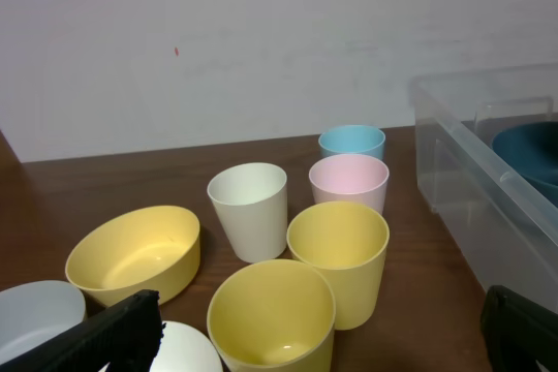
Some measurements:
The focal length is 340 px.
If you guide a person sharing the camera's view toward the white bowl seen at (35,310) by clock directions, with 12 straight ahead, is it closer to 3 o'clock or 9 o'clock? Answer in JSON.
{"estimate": "9 o'clock"}
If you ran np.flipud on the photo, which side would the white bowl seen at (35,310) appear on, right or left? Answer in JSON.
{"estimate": "left"}
